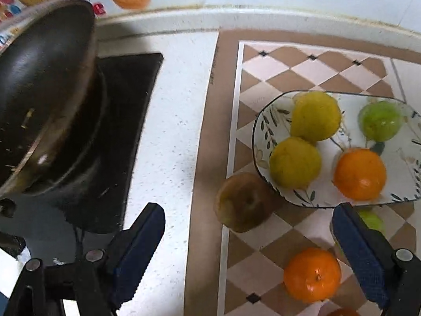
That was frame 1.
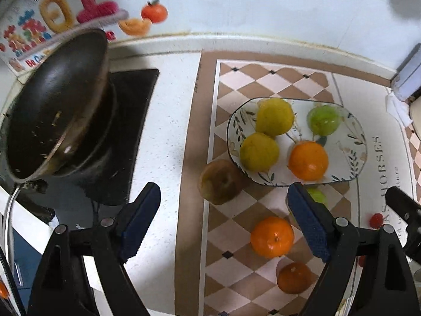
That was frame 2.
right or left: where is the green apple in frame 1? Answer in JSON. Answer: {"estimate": "right"}
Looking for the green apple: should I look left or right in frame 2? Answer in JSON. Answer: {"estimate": "right"}
